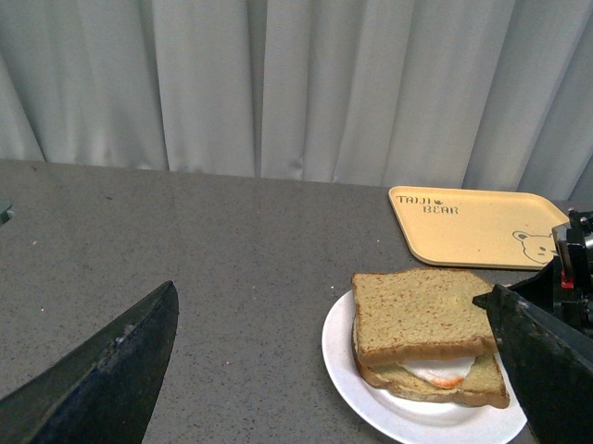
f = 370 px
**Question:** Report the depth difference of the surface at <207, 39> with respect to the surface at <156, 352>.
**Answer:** by 50.9 cm

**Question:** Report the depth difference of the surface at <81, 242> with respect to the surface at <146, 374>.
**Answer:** by 45.2 cm

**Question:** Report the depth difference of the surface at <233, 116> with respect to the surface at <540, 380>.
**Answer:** by 58.9 cm

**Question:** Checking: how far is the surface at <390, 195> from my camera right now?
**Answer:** Looks like 69.2 cm.

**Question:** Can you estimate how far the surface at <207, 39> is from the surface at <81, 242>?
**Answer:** My estimate is 37.3 cm.

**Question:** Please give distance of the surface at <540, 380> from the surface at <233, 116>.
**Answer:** About 65.5 cm, straight-line.

